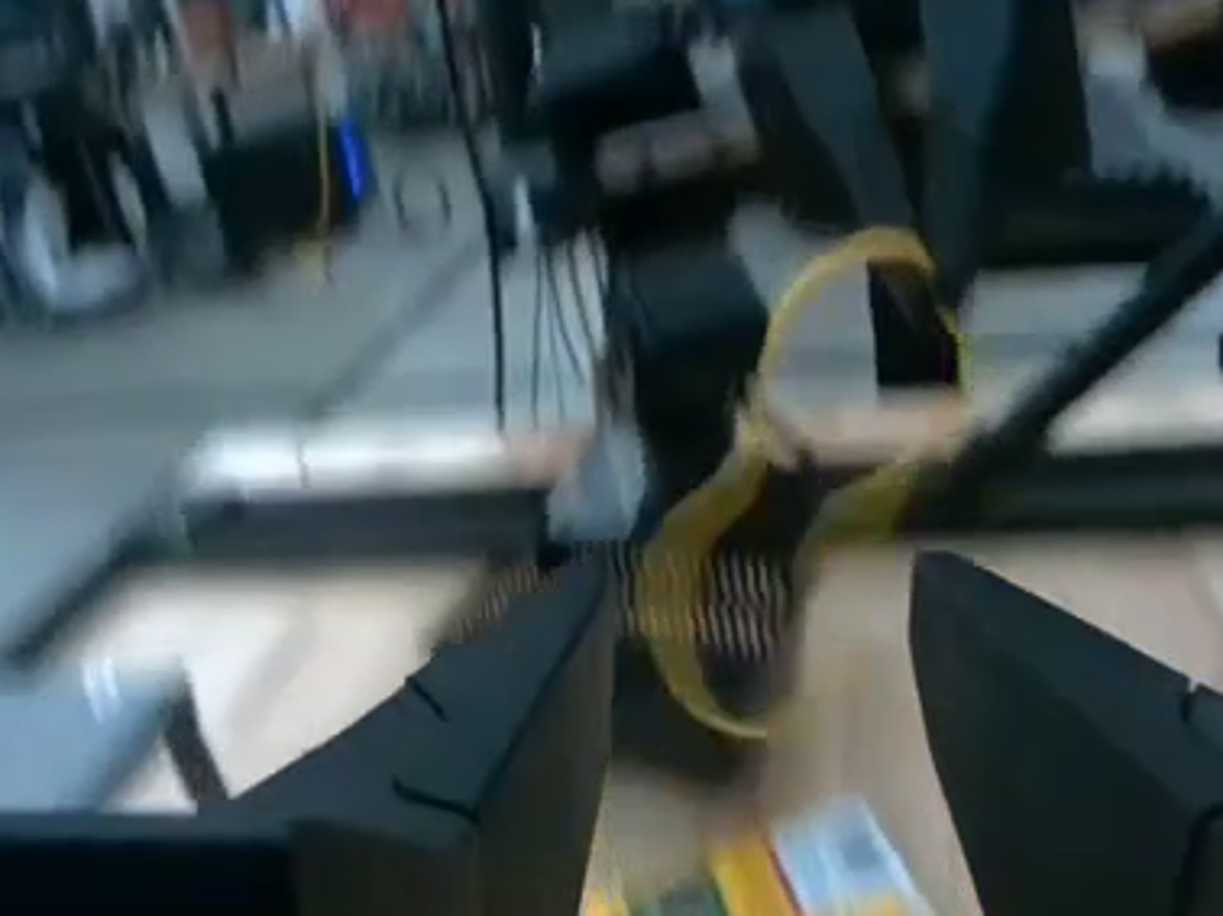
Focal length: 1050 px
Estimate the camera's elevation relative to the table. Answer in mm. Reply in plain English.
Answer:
The camera is 340 mm above the table.
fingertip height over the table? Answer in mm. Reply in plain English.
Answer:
The tool tip's height over the table is 272 mm.
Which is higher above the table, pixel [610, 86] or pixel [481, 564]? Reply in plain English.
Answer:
Of pixel [610, 86] and pixel [481, 564], pixel [610, 86] is higher.
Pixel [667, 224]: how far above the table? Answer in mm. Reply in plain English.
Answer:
Relative to the table, the height of pixel [667, 224] is 253 mm.
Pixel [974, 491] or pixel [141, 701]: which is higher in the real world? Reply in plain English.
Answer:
The one that's higher is pixel [141, 701].
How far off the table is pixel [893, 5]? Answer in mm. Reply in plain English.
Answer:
Relative to the table, the height of pixel [893, 5] is 304 mm.
